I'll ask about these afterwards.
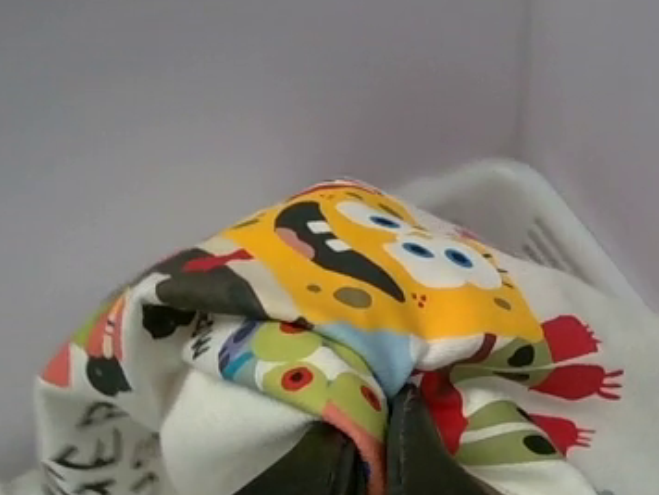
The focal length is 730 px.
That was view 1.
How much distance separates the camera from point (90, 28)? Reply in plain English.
Point (90, 28) has a depth from the camera of 30.5 centimeters.
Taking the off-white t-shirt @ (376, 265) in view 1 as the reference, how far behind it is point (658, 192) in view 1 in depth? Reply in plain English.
How much farther point (658, 192) in view 1 is than the off-white t-shirt @ (376, 265) in view 1 from the camera: 20.3 centimeters.
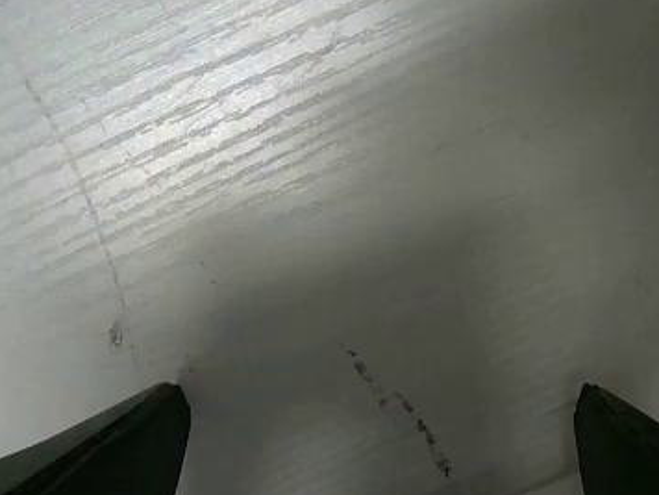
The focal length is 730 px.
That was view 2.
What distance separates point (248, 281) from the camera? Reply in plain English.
The distance from the camera to point (248, 281) is 14.6 centimeters.
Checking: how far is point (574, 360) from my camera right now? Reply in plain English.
In this image, the depth of point (574, 360) is roughly 14.4 centimeters.
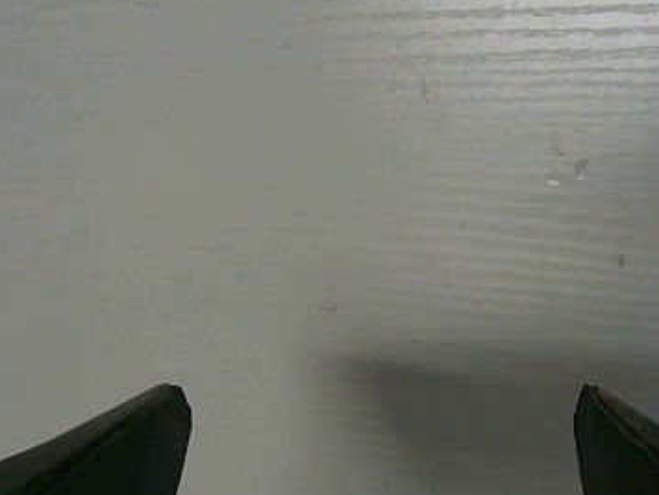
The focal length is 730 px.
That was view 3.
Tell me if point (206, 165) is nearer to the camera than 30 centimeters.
Yes
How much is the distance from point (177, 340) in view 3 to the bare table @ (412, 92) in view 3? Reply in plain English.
The distance separating point (177, 340) in view 3 and the bare table @ (412, 92) in view 3 is roughly 10.4 centimeters.
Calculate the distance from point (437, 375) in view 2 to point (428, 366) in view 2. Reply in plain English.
Between point (437, 375) in view 2 and point (428, 366) in view 2, the distance is 0.3 centimeters.
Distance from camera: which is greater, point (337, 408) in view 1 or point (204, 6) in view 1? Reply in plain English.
Of point (337, 408) in view 1 and point (204, 6) in view 1, the camera is farther from point (204, 6) in view 1.
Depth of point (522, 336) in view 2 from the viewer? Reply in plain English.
Measured from the camera, point (522, 336) in view 2 is 14.4 centimeters away.
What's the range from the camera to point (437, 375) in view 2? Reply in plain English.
Point (437, 375) in view 2 sits 14.7 centimeters from the camera.
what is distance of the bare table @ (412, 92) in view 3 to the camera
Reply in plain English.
Along the camera's viewing axis, the bare table @ (412, 92) in view 3 is 17.4 centimeters out.
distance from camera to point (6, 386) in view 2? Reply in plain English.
As far as I can tell, point (6, 386) in view 2 is 15.3 centimeters from the camera.
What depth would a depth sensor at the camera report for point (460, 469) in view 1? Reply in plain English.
Seen from the camera, point (460, 469) in view 1 lies at a depth of 9.5 centimeters.
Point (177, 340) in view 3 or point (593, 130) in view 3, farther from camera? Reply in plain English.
Between point (177, 340) in view 3 and point (593, 130) in view 3, the one lying at greater depth is point (177, 340) in view 3.
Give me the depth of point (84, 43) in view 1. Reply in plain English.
Point (84, 43) in view 1 lies at roughly 30.9 centimeters from the camera.
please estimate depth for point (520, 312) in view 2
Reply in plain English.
Point (520, 312) in view 2 appears at a camera distance of 14.4 centimeters.
